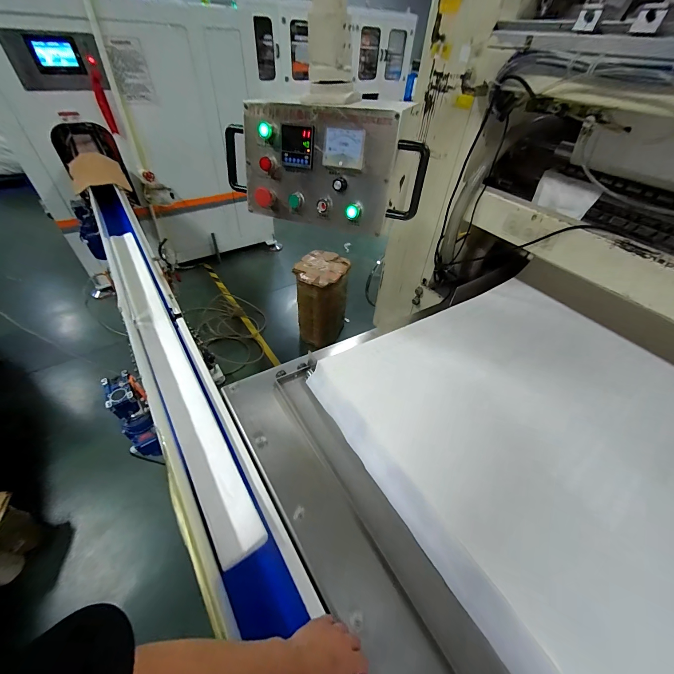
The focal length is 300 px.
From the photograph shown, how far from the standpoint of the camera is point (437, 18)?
89.5 cm

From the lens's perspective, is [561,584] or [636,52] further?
[561,584]

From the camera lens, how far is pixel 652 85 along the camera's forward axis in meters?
0.563

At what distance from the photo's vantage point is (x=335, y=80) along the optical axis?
0.561 m

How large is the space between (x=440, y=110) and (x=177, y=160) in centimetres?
176.0

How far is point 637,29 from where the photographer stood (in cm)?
55.2

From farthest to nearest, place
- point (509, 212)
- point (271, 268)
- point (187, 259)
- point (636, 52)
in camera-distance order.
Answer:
1. point (271, 268)
2. point (187, 259)
3. point (509, 212)
4. point (636, 52)

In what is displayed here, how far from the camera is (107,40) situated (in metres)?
1.480

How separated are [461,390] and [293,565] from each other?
2.181 feet

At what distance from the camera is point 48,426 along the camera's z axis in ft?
5.641

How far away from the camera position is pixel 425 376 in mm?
966

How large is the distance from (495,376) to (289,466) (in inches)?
27.87

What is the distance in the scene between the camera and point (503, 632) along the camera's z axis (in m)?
0.512

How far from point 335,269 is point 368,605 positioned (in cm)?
147.3

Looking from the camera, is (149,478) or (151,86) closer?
(149,478)

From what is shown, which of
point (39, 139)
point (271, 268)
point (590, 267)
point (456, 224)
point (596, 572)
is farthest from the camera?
point (271, 268)

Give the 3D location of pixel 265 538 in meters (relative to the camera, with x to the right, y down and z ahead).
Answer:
(-0.138, 0.388, 0.573)

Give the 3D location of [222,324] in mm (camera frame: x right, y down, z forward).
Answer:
(-789, -84, 2049)

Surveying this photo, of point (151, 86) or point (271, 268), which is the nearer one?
point (151, 86)

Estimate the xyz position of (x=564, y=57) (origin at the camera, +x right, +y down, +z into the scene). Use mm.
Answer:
(493, -607, 647)

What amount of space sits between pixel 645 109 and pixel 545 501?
0.871 m

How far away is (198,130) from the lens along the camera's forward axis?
6.516 ft

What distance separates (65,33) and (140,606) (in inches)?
99.56
